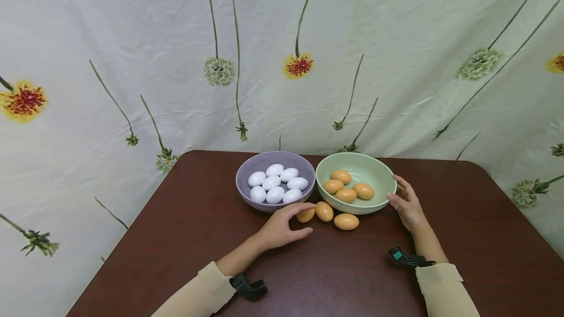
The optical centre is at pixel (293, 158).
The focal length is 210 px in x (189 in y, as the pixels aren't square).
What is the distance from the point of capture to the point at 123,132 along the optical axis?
0.555m

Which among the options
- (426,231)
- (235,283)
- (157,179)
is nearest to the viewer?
(235,283)

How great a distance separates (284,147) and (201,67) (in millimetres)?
346

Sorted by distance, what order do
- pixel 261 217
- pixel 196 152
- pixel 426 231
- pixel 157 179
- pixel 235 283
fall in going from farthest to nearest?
pixel 196 152 > pixel 157 179 > pixel 261 217 > pixel 426 231 > pixel 235 283

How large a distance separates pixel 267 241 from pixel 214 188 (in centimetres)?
31.2

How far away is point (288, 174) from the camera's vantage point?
0.611 m

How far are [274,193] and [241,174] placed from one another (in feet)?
0.356

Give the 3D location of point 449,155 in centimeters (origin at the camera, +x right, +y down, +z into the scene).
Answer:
(51.7, -1.1, 70.4)

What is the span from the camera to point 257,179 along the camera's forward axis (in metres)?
0.595

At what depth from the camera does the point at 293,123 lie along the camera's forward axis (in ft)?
2.125

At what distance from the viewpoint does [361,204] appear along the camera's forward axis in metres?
0.569

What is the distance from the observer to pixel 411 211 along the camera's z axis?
1.559ft

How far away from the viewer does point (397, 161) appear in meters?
0.742

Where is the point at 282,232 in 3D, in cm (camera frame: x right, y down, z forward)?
(-2.0, 16.1, 41.8)

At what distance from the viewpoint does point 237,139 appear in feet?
2.318

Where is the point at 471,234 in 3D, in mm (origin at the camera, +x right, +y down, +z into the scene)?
(527, 249, 629)

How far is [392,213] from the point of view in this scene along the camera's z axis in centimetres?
55.8

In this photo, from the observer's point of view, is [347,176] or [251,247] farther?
[347,176]

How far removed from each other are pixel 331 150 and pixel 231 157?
1.163ft

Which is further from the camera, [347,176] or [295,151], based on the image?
[295,151]

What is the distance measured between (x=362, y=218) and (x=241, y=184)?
0.328m

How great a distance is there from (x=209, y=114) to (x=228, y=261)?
0.453 m
